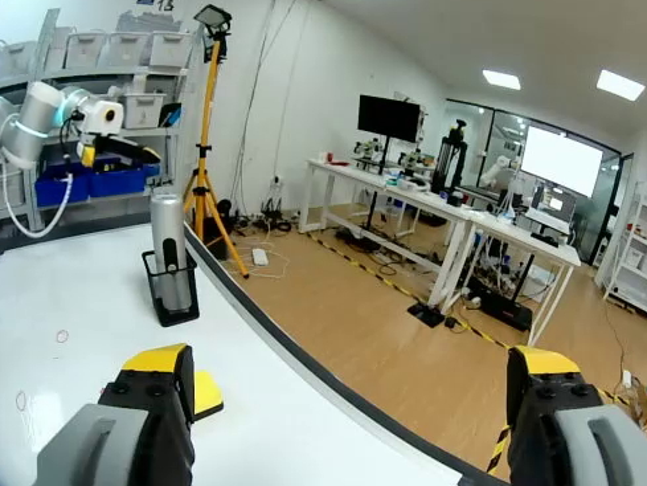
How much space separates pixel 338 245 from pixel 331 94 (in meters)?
1.878

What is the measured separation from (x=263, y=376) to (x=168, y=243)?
222 millimetres

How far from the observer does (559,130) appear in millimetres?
3474

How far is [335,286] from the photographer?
2.016 metres

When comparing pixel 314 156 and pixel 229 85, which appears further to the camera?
pixel 314 156

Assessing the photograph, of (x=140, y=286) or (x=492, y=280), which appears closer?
(x=140, y=286)

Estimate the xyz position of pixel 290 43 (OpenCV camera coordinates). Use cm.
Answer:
(-41.1, -212.7, 242.7)

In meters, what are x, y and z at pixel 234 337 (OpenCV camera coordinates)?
(-0.137, 0.143, 0.395)

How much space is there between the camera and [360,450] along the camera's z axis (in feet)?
0.821

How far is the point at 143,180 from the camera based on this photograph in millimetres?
1538

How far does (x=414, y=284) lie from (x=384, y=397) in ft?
3.994

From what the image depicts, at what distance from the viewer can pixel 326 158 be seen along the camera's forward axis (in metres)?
2.586

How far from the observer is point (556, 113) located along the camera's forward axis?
3415 millimetres

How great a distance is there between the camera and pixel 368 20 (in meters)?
2.804

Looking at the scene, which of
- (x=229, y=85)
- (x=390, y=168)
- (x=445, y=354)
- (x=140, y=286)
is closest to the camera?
(x=140, y=286)

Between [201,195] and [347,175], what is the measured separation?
113.2 cm

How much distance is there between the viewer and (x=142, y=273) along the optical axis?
1.584ft

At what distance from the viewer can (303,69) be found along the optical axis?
8.797 ft

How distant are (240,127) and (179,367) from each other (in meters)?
2.813

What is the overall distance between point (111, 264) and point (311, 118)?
2.971 m

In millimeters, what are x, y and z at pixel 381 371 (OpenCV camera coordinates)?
(287, 668, 1315)

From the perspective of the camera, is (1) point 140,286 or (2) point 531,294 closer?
(1) point 140,286

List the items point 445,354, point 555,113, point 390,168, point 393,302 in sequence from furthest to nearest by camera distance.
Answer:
point 555,113 > point 390,168 > point 393,302 > point 445,354
